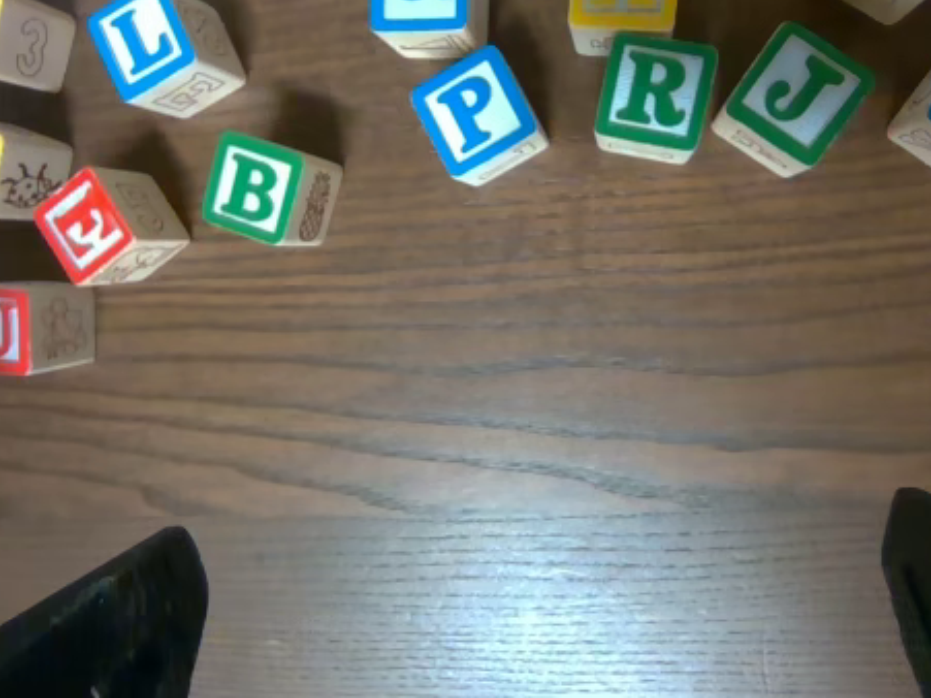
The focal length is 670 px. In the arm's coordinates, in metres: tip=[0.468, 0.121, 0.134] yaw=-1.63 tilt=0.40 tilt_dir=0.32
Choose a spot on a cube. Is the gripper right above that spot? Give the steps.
Cube: at (797, 98)
Going straight down, the gripper lands at: (586, 401)
Error right in the image ≈ 0.060 m
Error up in the image ≈ 0.092 m
Image right, in the arm's axes = (cos(yaw), sin(yaw)) = (cos(-1.63), sin(-1.63)) = (-0.059, -0.998)
Image up, in the arm's axes = (-sin(yaw), cos(yaw)) = (0.998, -0.059)
Move = error right · image right + error up · image up = 0.060 · (-0.059, -0.998) + 0.092 · (0.998, -0.059) = (0.088, -0.065) m
Goal = tip + move = (0.468, 0.121) + (0.088, -0.065) = (0.556, 0.056) m
Distance to move = √(0.088² + (-0.065)²) = 0.109 m
Lined up (within 0.02 m)? 0.109 ≥ 0.02, so no
